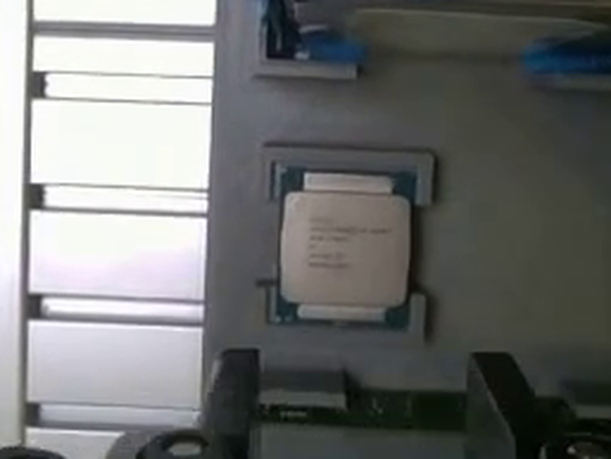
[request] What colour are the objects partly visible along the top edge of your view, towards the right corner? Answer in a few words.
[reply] Bright blue
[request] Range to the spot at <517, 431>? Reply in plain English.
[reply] That's 12.3 centimetres.
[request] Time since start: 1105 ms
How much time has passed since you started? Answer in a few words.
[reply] 1105 ms
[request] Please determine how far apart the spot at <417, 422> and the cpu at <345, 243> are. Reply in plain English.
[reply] That's roughly 6.2 centimetres.
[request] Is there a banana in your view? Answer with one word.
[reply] No
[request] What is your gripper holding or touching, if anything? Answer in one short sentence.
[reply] My gripper isn't visibly holding or touching anything.
